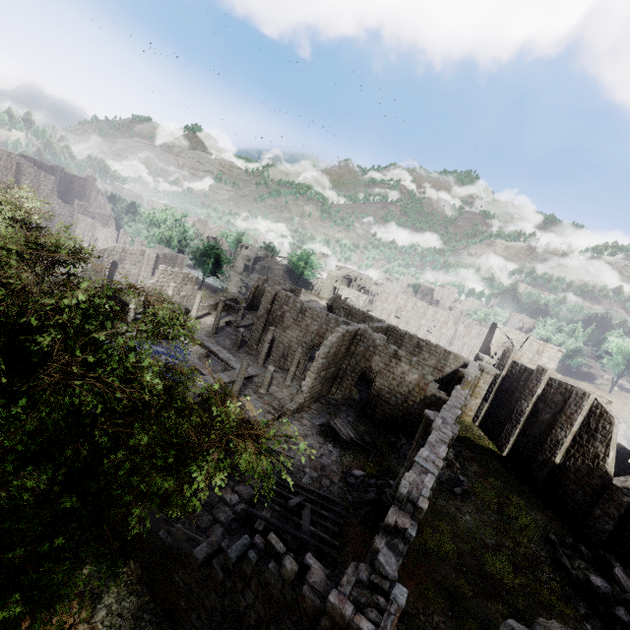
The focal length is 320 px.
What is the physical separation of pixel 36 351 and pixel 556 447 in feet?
98.8

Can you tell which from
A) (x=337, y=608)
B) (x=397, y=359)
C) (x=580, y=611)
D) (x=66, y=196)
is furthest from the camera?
(x=66, y=196)

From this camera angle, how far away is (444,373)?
3325 centimetres

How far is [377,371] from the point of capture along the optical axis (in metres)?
27.0

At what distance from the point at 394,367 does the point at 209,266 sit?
37902 millimetres

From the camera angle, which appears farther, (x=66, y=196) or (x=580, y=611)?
(x=66, y=196)

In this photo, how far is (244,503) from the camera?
1477 centimetres

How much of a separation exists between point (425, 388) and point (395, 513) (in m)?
18.0

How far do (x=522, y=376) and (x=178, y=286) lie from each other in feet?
117

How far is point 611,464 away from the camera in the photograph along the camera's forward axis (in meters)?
20.0

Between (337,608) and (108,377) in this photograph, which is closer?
(108,377)

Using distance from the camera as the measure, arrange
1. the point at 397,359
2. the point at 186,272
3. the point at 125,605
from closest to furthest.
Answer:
the point at 125,605 < the point at 397,359 < the point at 186,272

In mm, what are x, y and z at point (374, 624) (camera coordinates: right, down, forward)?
(1253, 6511, 6625)

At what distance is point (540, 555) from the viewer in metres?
17.3

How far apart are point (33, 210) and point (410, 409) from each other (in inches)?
1113

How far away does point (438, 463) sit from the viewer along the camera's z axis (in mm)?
10703

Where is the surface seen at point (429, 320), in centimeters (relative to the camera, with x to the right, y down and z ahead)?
(2605, 123, 7156)

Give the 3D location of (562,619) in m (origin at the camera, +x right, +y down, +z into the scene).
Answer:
(10.98, 13.51, 13.97)

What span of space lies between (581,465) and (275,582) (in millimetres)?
23671

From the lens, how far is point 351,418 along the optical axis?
2625 cm

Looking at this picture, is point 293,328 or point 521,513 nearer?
point 521,513

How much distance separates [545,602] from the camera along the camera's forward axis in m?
14.5

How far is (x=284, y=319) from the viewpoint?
31.9m
